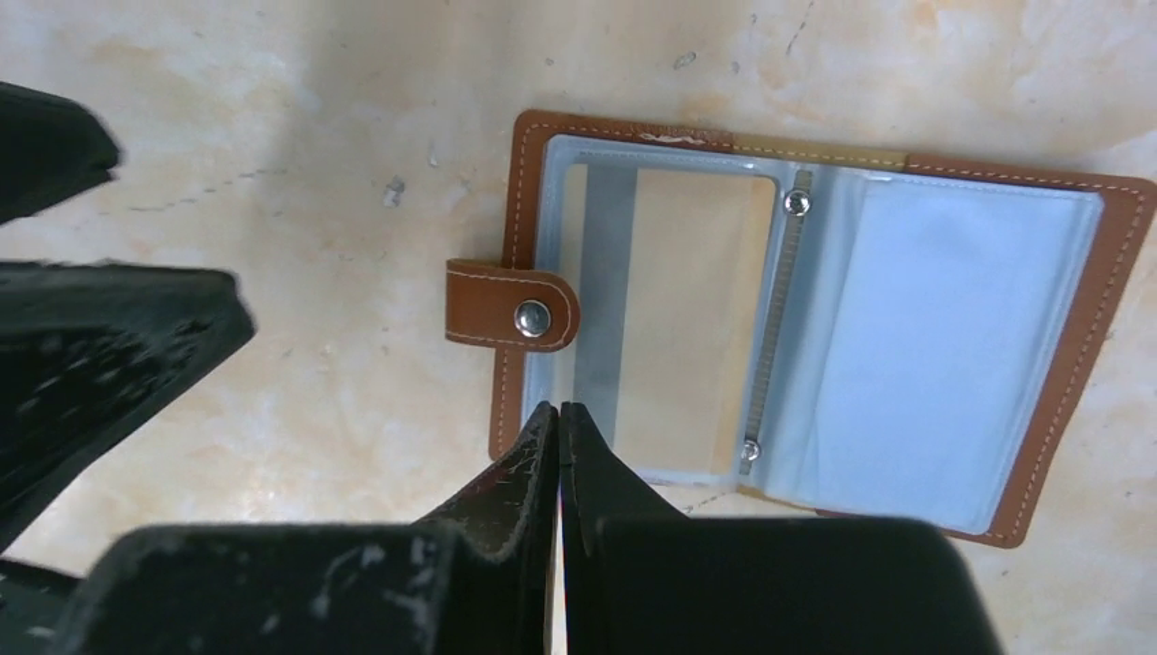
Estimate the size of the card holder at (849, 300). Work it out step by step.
Real size ≈ 16.8 cm
Edges: (501, 260), (1091, 366)
Size in the image = √((1091 - 501)² + (366 - 260)²) = 599 px
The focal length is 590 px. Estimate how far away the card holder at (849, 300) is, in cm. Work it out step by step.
Distance from the camera = focal length · real size / size in the image = 590 · 16.8 / 599 = 16.5 cm
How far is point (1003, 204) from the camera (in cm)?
15.3
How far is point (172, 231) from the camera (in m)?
0.171
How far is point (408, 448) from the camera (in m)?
0.187
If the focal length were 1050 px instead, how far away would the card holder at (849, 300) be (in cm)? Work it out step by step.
Distance from the camera = focal length · real size / size in the image = 1050 · 16.8 / 599 = 29.4 cm
